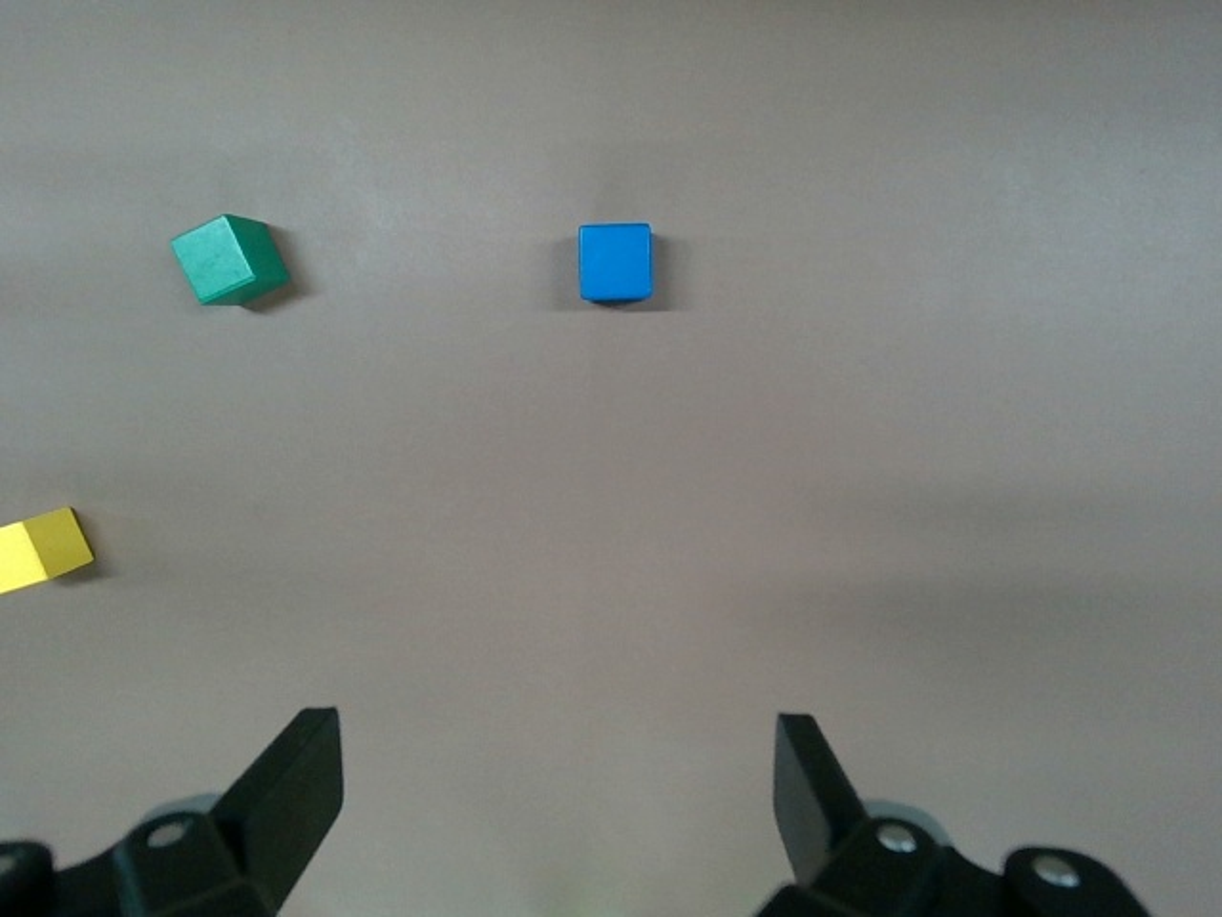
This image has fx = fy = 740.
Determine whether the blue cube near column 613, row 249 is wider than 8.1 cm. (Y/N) N.
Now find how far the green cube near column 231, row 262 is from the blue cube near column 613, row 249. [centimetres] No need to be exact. 27 cm.
